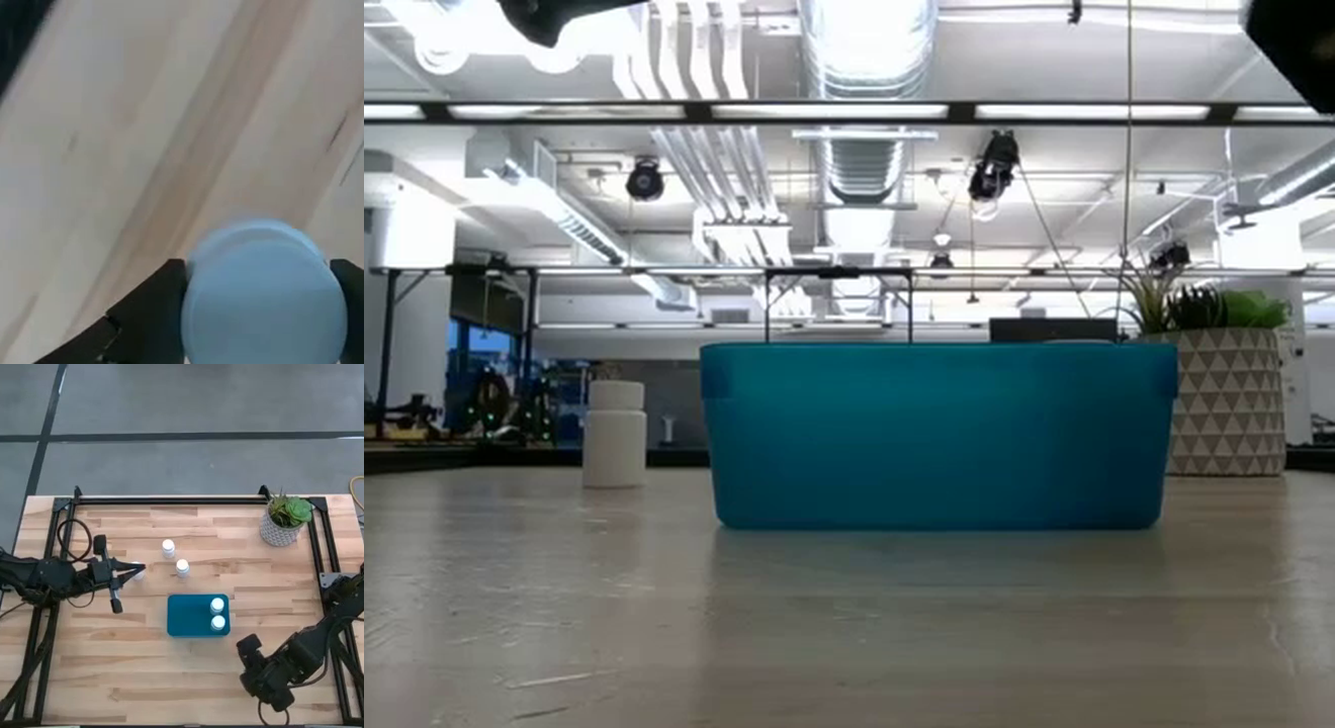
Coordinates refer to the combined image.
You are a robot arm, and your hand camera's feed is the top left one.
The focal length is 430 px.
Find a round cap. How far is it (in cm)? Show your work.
Pixel: (201, 321)
Edges: (182, 311), (346, 311)
Apparent size = 346 - 182 = 164 px
Physical size ≈ 3.3 cm
Depth = focal length · physical size / apparent size = 430 · 3.3 / 164 = 8.7 cm
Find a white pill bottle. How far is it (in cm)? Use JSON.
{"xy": [266, 309], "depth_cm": 8.4}
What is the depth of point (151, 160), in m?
0.18
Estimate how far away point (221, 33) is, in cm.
18.2
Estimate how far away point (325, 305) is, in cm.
8.4
